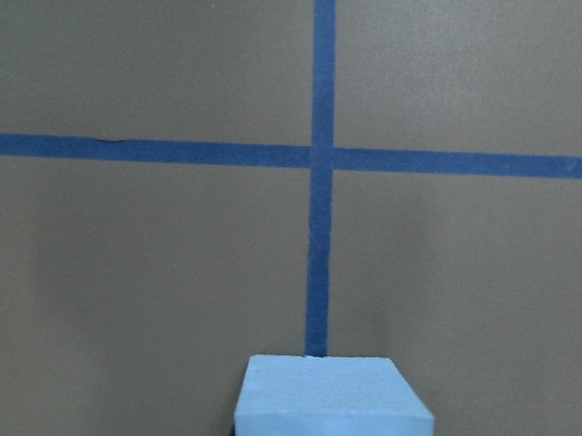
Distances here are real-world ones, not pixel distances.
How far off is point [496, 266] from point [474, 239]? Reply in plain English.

They're about 16 millimeters apart.

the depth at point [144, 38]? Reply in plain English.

Around 204 millimeters.

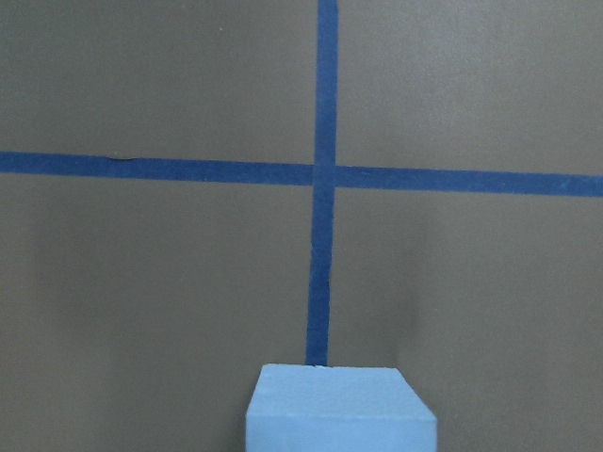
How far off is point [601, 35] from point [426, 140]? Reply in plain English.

They're about 98 millimeters apart.

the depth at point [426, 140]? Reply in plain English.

Around 202 millimeters.

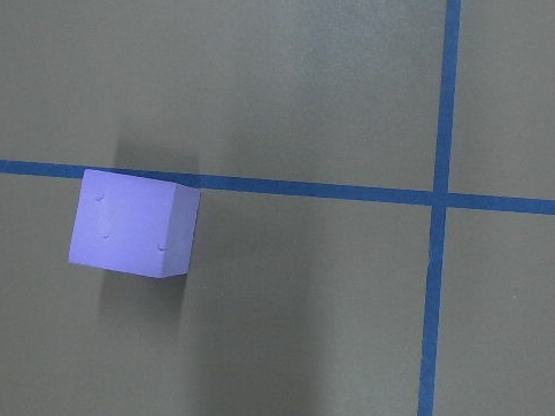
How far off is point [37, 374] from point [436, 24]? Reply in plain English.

They're about 390 millimeters apart.

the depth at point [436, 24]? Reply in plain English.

Around 383 millimeters.

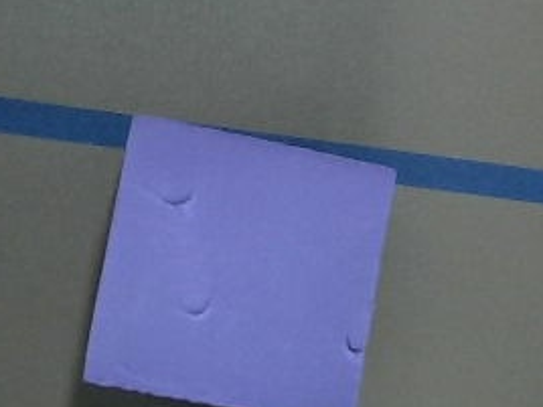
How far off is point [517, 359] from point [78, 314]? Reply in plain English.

They're about 122 millimeters apart.

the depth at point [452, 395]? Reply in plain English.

Around 261 millimeters.

